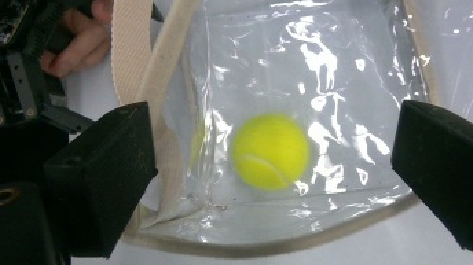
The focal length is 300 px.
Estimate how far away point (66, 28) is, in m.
0.263
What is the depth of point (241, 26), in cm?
32.4
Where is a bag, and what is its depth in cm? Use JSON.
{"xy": [312, 40], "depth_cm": 31.7}
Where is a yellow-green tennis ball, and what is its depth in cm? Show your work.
Location: (270, 151)
Edges: (240, 173), (301, 129)
Apparent span = sqrt((301 - 240)^2 + (173 - 129)^2) = 75 px
Real span ≈ 7.5 cm
Depth = focal length * real span / apparent span = 300 * 7.5 / 75 = 30.0 cm
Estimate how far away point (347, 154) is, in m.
0.297
